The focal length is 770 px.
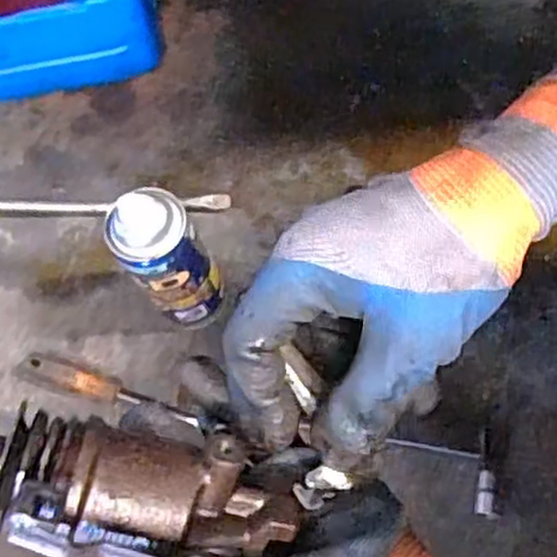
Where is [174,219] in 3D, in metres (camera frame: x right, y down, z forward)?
(-0.077, -0.044, 0.597)

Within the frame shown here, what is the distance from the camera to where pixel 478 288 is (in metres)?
0.274

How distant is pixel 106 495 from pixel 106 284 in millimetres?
520

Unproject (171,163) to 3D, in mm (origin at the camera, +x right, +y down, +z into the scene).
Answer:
(-105, -116, 799)

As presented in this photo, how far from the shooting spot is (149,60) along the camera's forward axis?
0.822 metres

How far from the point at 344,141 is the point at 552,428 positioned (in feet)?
1.156

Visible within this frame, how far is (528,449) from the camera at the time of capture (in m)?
0.653

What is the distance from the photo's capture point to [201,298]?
678 mm

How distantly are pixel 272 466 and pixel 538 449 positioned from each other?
0.416 meters

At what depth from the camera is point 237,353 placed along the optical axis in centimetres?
29.8

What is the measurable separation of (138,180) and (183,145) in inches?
2.29

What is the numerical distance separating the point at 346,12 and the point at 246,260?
0.334 m

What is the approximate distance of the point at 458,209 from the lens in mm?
274

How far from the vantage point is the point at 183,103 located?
0.831 m

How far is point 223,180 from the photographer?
0.787m

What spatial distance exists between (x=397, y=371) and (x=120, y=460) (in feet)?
0.340

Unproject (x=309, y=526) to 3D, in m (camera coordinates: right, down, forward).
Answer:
(0.013, 0.095, 0.291)

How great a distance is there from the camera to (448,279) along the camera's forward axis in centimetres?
27.3
